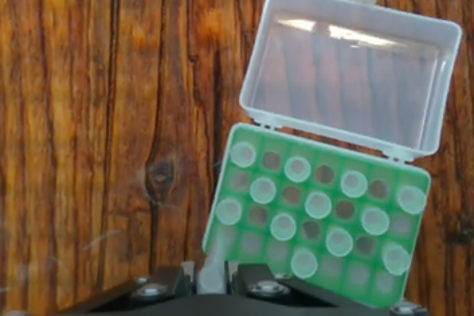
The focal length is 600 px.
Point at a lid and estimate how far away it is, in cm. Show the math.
Position in the image: (347, 78)
Edges: (256, 43), (447, 92)
Apparent size = sqrt((447 - 256)^2 + (92 - 43)^2) = 197 px
Real size ≈ 15.1 cm
Depth = focal length * real size / apparent size = 600 * 15.1 / 197 = 46.0 cm
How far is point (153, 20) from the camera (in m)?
0.525
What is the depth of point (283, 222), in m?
0.368
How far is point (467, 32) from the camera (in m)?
0.494
